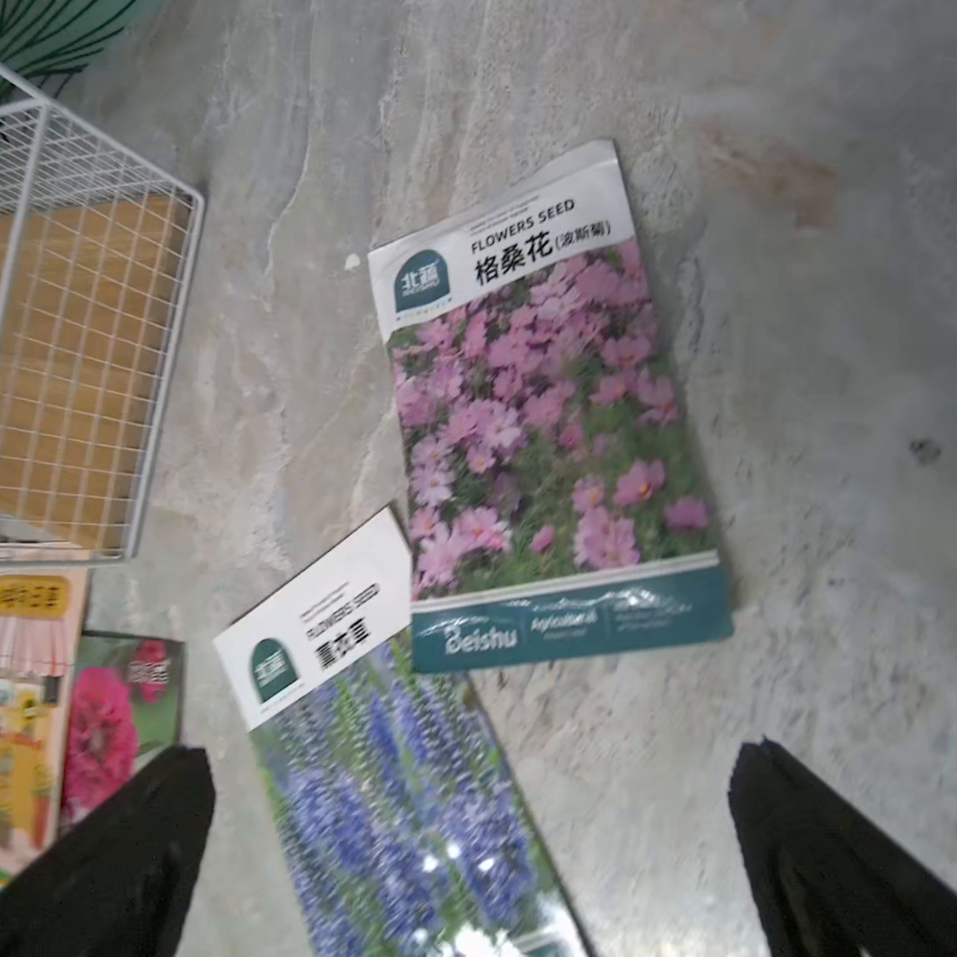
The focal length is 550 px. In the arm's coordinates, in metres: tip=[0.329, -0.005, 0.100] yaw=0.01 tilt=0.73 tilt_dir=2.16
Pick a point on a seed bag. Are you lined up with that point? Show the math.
Seed bag: at (558, 499)
Where the gripper would land if it went straight down: (595, 660)
Offset right in the picture ≈ -0.012 m
Offset up in the picture ≈ 0.051 m
Picture right, in the arm's axes = (cos(yaw), sin(yaw)) = (cos(0.01), sin(0.01)) = (1.000, 0.010)
Picture up, in the arm's axes = (-sin(yaw), cos(yaw)) = (-0.010, 1.000)
Move = offset right * picture right + offset up * picture up = -0.012 * (1.000, 0.010) + 0.051 * (-0.010, 1.000) = (-0.013, 0.051) m
New position = tip + move = (0.329, -0.005) + (-0.013, 0.051) = (0.316, 0.046) m
Distance to move = sqrt((-0.013)^2 + 0.051^2) = 0.053 m
Lined up (within 0.02 m)? 0.053 >= 0.02, so no
